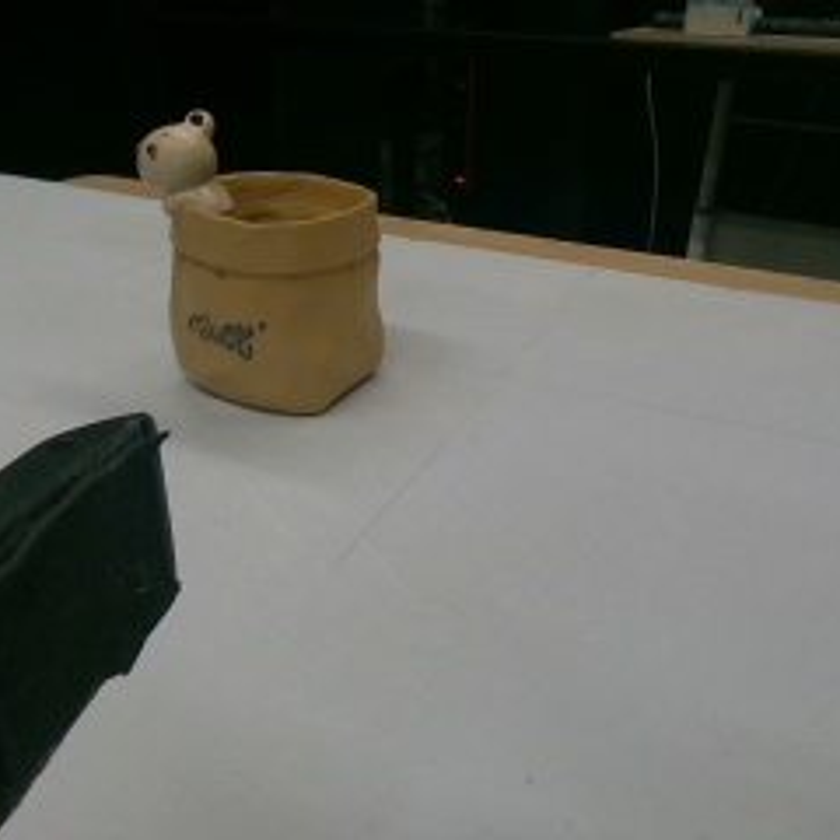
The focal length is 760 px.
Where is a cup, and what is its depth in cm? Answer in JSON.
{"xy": [274, 292], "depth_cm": 27.0}
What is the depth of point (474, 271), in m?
0.446
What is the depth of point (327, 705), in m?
0.183
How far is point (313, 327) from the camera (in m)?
0.281
